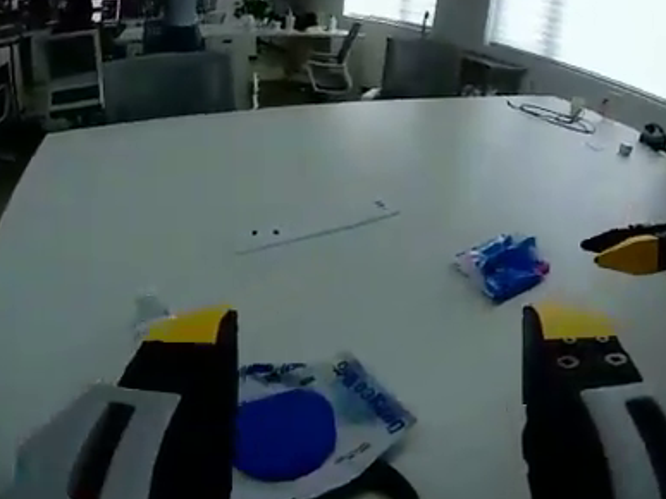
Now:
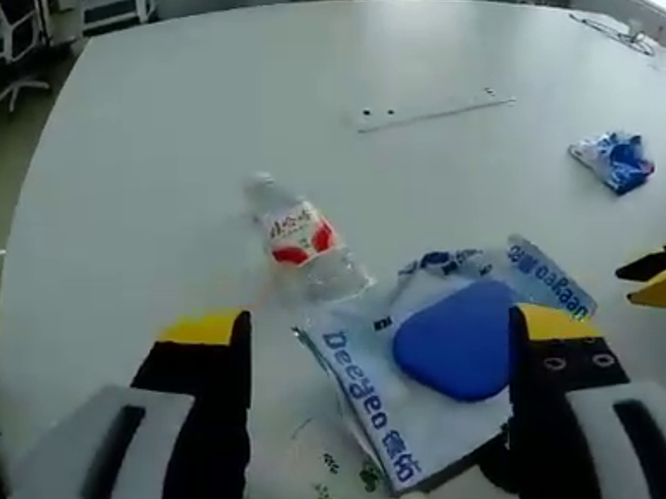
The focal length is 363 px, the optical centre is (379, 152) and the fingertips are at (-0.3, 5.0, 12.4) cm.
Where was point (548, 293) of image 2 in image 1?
[364, 405]
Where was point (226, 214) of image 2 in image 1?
[121, 320]
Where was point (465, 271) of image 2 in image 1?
[286, 380]
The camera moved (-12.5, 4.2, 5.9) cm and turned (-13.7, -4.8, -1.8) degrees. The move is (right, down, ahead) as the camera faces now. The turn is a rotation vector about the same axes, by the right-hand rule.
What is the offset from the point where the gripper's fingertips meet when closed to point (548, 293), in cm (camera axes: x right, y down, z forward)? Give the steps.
In image 1: (364, 405)
Lens distortion: too large to triangulate
Depth by eye ≈ 24.5 cm
Right of the camera ≈ 13.1 cm
Down from the camera ≈ 10.9 cm
From the fingertips = (right, down, depth) - fingertips = (13.1, 10.9, 24.5) - (-0.3, 5.0, 12.4) = (13.4, 5.9, 12.1) cm
Between the fingers? no
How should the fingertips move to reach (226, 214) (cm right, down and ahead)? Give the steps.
In image 1: (121, 320)
Lens distortion: too large to triangulate
Depth by eye ≈ 31.9 cm
Right of the camera ≈ -14.5 cm
Down from the camera ≈ 5.8 cm
From the fingertips = (right, down, depth) - fingertips = (-14.5, 5.8, 31.9) - (-0.3, 5.0, 12.4) = (-14.2, 0.8, 19.5) cm
Between the fingers? no
